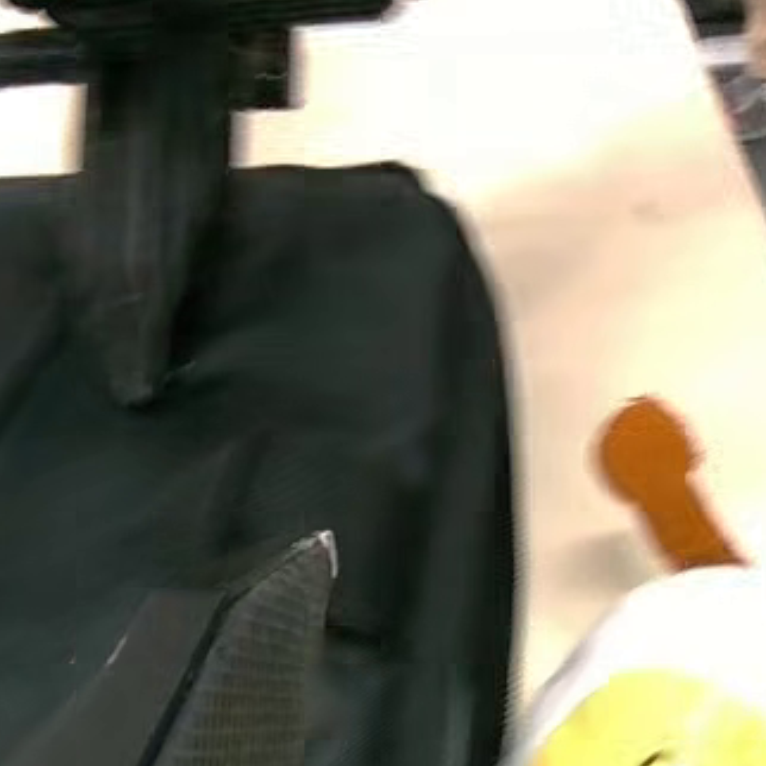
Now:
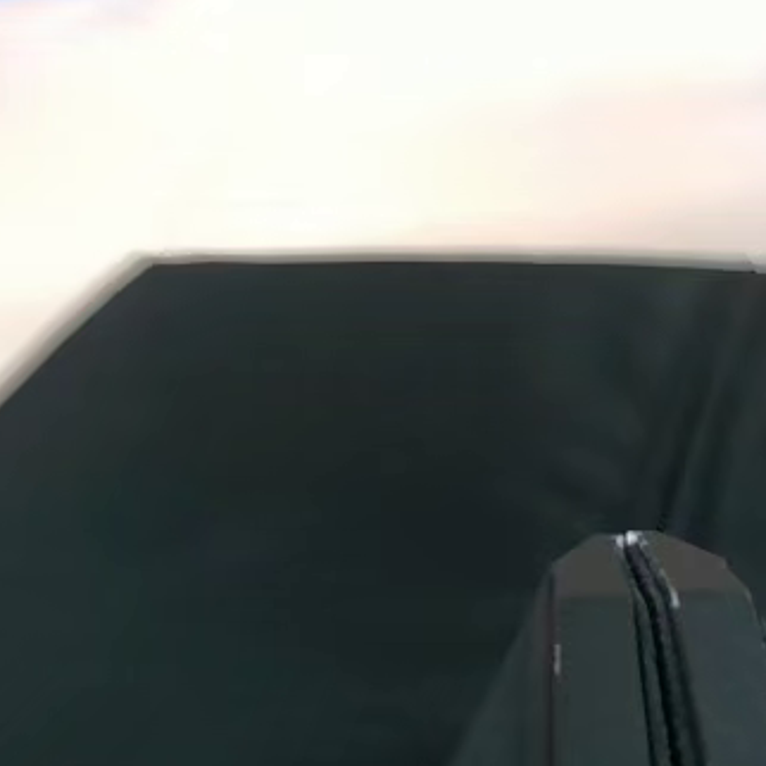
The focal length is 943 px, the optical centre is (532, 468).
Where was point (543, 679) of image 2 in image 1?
on the gripper
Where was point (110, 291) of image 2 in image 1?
out of view
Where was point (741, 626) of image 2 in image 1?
on the gripper
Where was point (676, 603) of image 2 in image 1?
on the gripper
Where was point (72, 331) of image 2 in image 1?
out of view
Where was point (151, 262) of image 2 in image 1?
out of view
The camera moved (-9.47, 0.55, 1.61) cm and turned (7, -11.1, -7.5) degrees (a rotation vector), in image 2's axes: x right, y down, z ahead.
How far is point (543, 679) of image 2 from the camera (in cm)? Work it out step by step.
Match in image 1: it moves with the camera, so can't triangulate
Depth ≈ 7.0 cm
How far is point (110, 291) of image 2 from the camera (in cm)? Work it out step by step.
Match in image 1: out of view, so can't triangulate
Depth ≈ 30.5 cm
